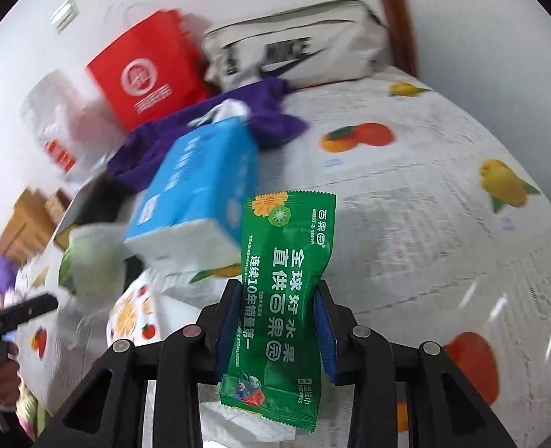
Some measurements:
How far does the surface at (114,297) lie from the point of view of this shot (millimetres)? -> Depth: 201 millimeters.
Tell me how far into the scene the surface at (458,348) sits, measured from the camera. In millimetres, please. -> Roughly 88 millimeters.
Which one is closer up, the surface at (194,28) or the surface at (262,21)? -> The surface at (262,21) is closer.
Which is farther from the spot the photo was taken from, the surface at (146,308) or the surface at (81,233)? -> It would be the surface at (81,233).
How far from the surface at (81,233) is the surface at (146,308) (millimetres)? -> About 145 millimeters apart.
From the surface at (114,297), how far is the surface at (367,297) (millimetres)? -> About 238 millimeters apart.
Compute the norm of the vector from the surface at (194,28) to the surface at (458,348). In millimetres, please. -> About 692 millimeters.
